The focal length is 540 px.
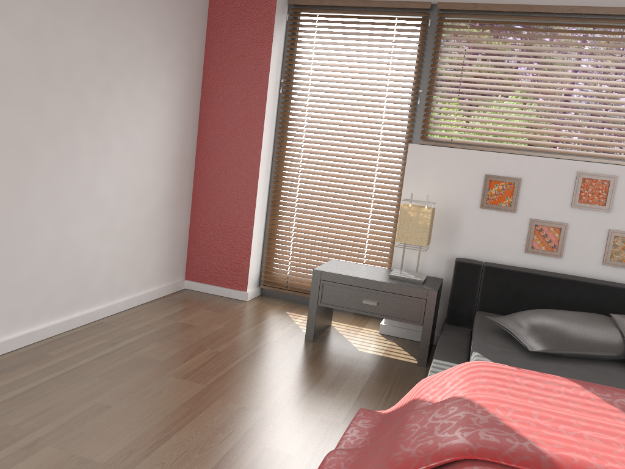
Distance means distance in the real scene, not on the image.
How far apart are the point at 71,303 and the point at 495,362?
2.14 metres

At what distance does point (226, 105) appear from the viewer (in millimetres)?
3735

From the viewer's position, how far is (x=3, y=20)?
2229 mm

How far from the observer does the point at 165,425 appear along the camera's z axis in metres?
2.01

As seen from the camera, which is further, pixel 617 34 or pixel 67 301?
pixel 617 34

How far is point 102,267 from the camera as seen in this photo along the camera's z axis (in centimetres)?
307

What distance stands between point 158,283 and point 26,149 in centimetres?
142

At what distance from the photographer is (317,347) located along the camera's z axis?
304 centimetres

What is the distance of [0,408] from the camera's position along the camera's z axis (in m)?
2.00

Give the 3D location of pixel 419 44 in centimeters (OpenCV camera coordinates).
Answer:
(69, -124, 352)

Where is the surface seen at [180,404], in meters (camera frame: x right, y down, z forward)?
(-0.53, 0.69, 2.19)

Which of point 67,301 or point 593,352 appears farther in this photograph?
point 67,301

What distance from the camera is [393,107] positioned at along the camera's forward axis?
3567 millimetres

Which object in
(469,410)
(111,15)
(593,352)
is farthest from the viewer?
(111,15)

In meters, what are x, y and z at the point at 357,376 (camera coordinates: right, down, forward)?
(0.22, 0.71, 2.69)

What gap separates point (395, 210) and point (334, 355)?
45.0 inches

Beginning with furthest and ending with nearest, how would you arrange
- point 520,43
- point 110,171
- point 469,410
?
point 520,43 > point 110,171 > point 469,410

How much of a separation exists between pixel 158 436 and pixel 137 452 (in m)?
0.12

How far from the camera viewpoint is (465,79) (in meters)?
3.41

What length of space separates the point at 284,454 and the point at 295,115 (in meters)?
2.45

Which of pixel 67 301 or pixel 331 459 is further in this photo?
pixel 67 301

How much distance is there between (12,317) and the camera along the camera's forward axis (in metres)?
2.51

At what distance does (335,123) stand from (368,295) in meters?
1.31
